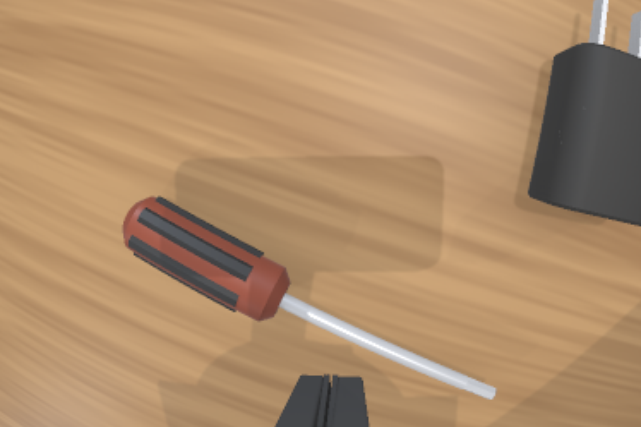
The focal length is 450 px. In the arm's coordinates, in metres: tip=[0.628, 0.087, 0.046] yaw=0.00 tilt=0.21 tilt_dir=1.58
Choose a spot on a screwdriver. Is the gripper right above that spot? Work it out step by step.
Screwdriver: at (249, 280)
Going straight down, the gripper lands at: (340, 341)
Offset right in the image ≈ -0.022 m
Offset up in the image ≈ 0.024 m
Image right, in the arm's axes = (cos(yaw), sin(yaw)) = (cos(0.00), sin(0.00)) = (1.000, 0.000)
Image up, in the arm's axes = (-sin(yaw), cos(yaw)) = (0.000, 1.000)
Move = offset right × image right + offset up × image up = -0.022 × (1.000, 0.000) + 0.024 × (0.000, 1.000) = (-0.022, 0.024) m
New position = tip + move = (0.628, 0.087) + (-0.022, 0.024) = (0.606, 0.111) m
Length of the move = √((-0.022)² + 0.024²) = 0.033 m
Lined up (within 0.02 m)? 0.033 ≥ 0.02, so no
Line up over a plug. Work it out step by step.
Plug: at (604, 127)
Going straight down, the gripper lands at: (340, 341)
Offset right in the image ≈ 0.062 m
Offset up in the image ≈ 0.063 m
Image right, in the arm's axes = (cos(yaw), sin(yaw)) = (cos(0.00), sin(0.00)) = (1.000, 0.000)
Image up, in the arm's axes = (-sin(yaw), cos(yaw)) = (0.000, 1.000)
Move = offset right × image right + offset up × image up = 0.062 × (1.000, 0.000) + 0.063 × (0.000, 1.000) = (0.062, 0.063) m
New position = tip + move = (0.628, 0.087) + (0.062, 0.063) = (0.690, 0.150) m
Length of the move = √(0.062² + 0.063²) = 0.088 m
Lined up already (within 0.02 m)? 0.088 ≥ 0.02, so no
